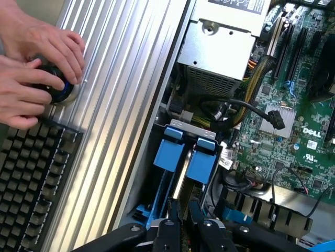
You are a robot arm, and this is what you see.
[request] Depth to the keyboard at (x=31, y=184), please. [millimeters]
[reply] 339
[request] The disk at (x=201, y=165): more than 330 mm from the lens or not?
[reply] No.
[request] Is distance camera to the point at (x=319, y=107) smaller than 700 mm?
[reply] Yes.
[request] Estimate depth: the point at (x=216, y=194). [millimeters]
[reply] 326
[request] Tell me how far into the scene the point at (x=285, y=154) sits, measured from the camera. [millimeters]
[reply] 314
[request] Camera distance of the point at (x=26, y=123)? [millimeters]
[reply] 305
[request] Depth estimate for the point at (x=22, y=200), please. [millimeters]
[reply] 342
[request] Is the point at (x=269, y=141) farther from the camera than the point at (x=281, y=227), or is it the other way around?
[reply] point at (x=269, y=141)
